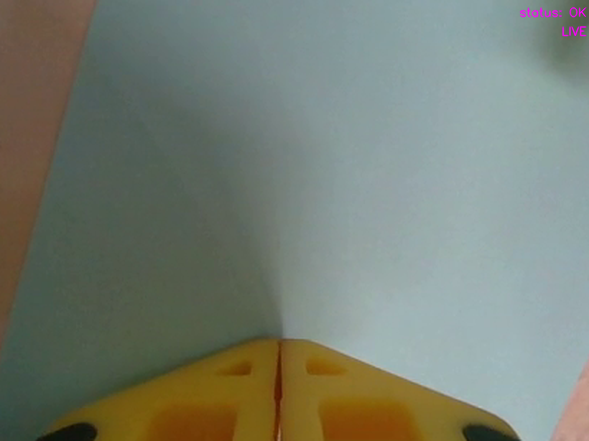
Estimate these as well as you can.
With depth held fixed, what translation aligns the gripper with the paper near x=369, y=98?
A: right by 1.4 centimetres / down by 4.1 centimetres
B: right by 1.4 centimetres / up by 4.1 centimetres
B: right by 1.4 centimetres / up by 4.1 centimetres
